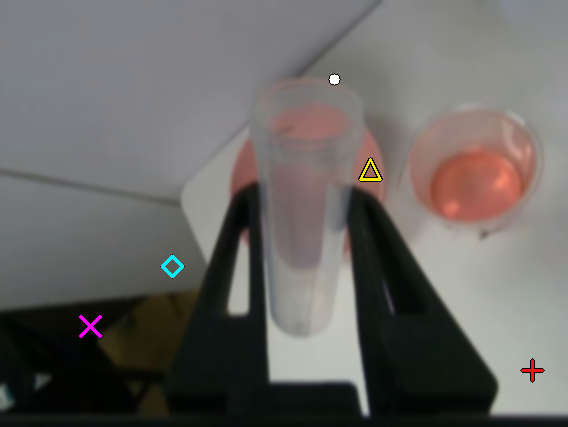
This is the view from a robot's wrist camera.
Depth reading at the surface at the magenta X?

91.1 centimeters

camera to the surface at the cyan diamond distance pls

82.4 centimeters

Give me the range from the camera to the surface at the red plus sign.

30.9 centimeters

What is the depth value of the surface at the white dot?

41.6 centimeters

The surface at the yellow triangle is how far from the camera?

33.6 centimeters

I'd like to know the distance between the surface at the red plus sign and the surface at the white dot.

32.5 centimeters

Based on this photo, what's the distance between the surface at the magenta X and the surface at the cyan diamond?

29.2 centimeters

